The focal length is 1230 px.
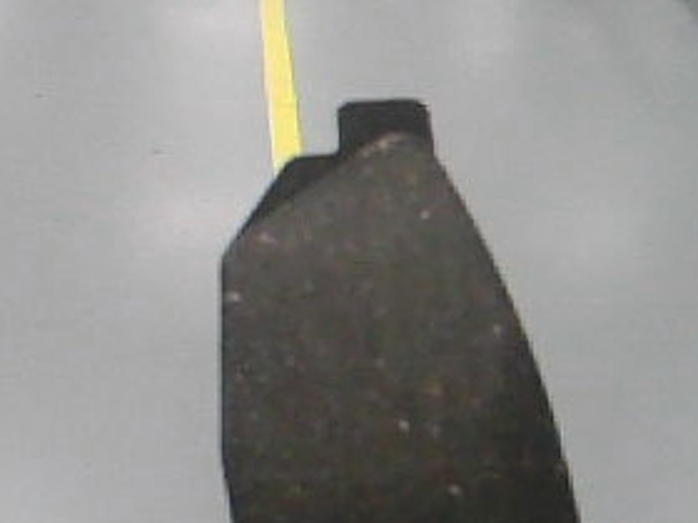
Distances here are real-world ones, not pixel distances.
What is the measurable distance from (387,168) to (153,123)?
2.08 metres

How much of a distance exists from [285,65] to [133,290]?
89.1 cm

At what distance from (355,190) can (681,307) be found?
6.102ft

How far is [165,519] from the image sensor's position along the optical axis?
142.5cm

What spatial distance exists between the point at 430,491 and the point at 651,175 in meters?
2.25

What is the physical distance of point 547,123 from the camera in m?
2.44

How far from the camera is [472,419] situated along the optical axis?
12.0cm

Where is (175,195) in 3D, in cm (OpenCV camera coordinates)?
(-27.8, -10.5, 202.6)

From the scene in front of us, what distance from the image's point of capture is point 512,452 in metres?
0.12

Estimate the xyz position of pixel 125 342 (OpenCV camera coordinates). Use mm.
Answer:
(-300, 111, 1688)

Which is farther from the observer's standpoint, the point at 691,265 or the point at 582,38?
the point at 582,38

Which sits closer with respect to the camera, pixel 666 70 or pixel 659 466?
pixel 659 466

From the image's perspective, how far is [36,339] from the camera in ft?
5.65

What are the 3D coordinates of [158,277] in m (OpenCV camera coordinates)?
(-0.276, 0.025, 1.815)

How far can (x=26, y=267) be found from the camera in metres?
1.85

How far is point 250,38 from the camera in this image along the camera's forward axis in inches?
103.25

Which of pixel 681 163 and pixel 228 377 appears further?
pixel 681 163

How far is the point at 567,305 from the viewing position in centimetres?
191.1

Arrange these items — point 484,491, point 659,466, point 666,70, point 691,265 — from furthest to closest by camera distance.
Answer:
point 666,70 > point 691,265 > point 659,466 > point 484,491

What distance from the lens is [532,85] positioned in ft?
8.54

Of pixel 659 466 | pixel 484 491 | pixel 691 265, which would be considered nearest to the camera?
pixel 484 491

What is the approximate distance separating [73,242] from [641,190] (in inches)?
40.00

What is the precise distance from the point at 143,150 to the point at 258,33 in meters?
0.64
